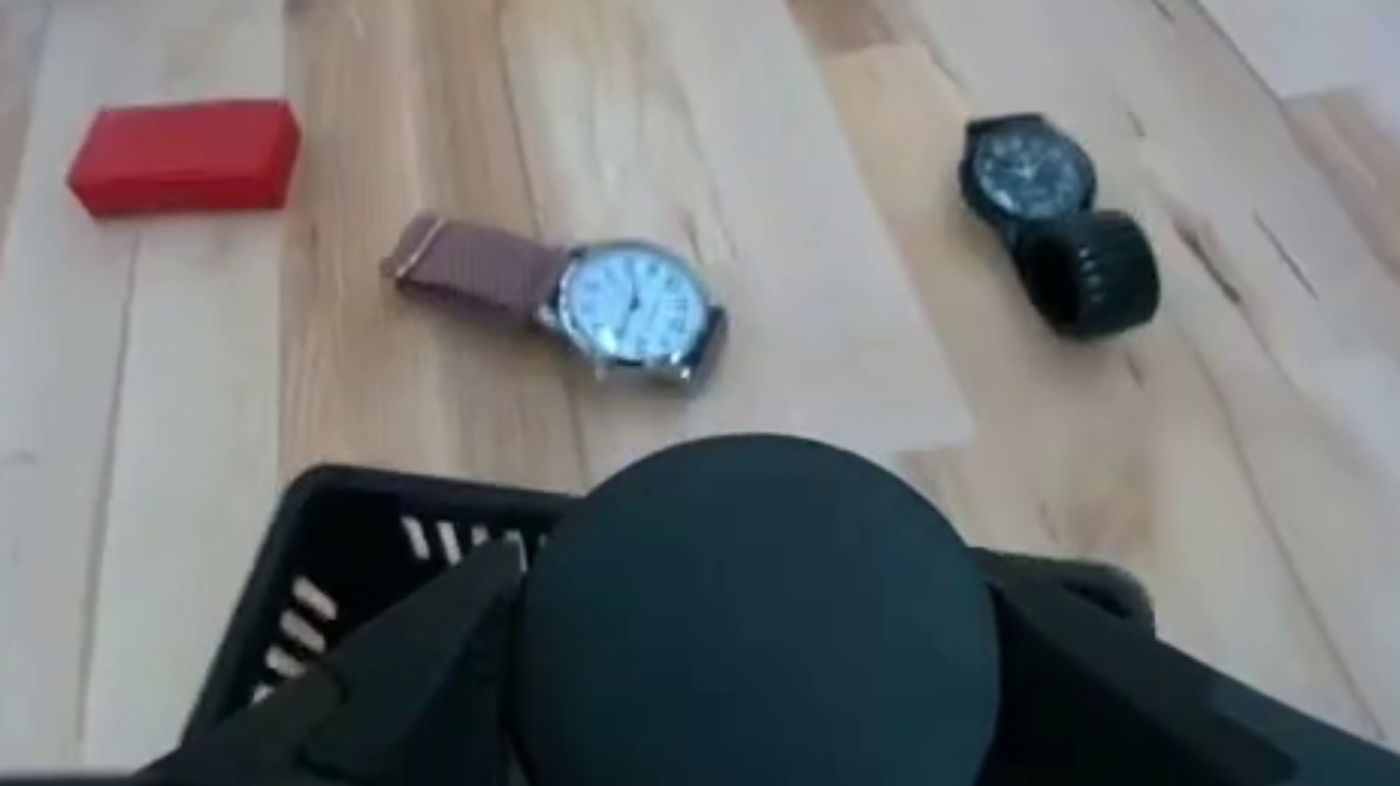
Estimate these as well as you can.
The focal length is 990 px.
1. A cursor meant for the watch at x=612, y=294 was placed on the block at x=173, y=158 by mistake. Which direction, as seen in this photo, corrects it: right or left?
right
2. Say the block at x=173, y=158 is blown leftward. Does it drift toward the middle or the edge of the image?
the edge
